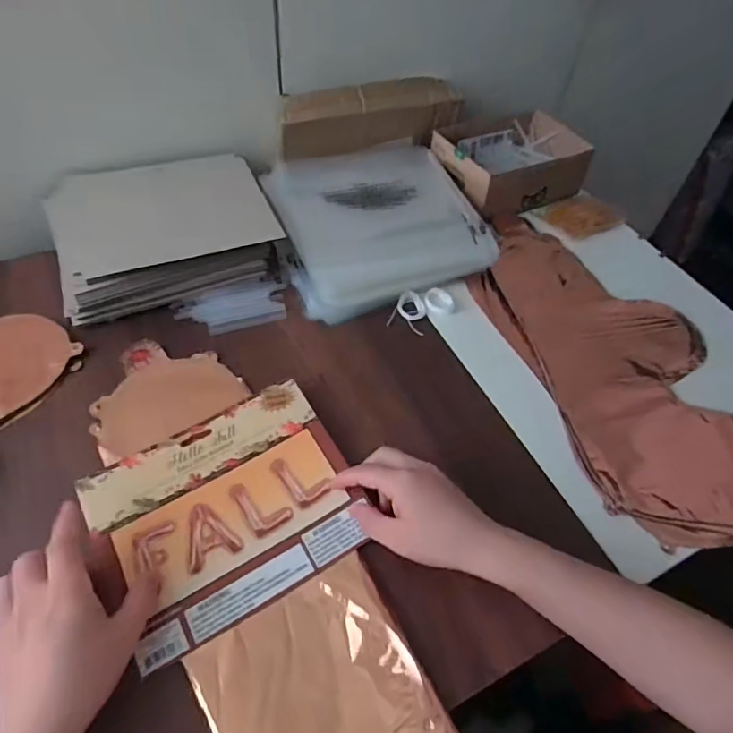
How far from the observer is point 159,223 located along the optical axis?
54.6 centimetres

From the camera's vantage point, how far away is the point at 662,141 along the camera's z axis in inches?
32.83

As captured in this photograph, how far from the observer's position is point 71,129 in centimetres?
82.2

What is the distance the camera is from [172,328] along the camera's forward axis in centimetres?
51.7

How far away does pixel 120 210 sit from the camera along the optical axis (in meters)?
0.554

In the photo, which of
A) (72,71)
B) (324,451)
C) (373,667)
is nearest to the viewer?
(373,667)

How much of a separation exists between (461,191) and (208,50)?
52.4 centimetres

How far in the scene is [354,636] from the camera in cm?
35.2

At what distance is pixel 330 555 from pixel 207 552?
9.2cm

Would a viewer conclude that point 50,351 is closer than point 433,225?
Yes

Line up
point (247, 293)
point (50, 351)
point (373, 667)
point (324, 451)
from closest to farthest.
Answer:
point (373, 667) < point (324, 451) < point (50, 351) < point (247, 293)

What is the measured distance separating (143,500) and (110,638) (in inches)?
4.35

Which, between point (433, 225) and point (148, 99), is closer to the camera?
point (433, 225)

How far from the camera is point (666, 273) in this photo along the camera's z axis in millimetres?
655

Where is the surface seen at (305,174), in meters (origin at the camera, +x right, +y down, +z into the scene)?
(-0.074, -0.237, 0.628)

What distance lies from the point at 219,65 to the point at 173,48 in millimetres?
73

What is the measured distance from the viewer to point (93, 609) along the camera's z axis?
12.64 inches

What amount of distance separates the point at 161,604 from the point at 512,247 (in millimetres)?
514

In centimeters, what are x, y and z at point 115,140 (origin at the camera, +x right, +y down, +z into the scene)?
(-41.8, -37.9, 86.3)

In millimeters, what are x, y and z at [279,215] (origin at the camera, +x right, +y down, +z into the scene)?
(-96, -168, 569)

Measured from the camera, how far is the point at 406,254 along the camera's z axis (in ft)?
1.892

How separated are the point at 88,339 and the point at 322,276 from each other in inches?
9.39

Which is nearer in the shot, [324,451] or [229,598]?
[229,598]
